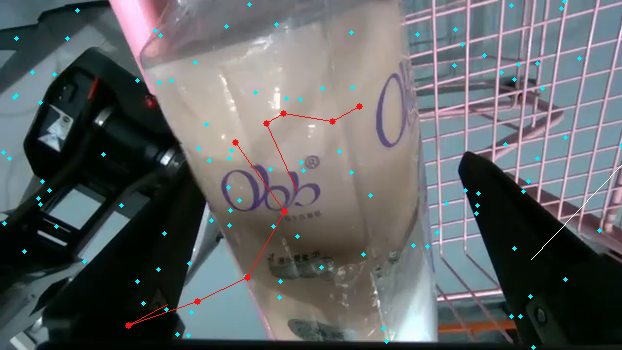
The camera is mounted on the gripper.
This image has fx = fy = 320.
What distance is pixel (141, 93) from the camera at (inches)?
Looking through the camera, pixel (141, 93) is about 22.5 inches away.
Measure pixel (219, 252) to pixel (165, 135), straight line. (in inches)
The estimated distance from pixel (165, 135) to pixel (219, 252) is 14.9 inches.
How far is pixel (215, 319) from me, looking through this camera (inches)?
Pixel (215, 319) has a depth from the camera of 41.5 inches.
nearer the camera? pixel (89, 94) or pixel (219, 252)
Between pixel (89, 94) and pixel (219, 252), the one more in the foreground is pixel (89, 94).
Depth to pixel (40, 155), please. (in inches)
In this image, the depth of pixel (40, 155) is roughly 25.0 inches.
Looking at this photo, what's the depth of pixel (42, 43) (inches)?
Pixel (42, 43) sits 20.1 inches from the camera.
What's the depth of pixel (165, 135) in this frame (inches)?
Pixel (165, 135) has a depth from the camera of 24.8 inches.
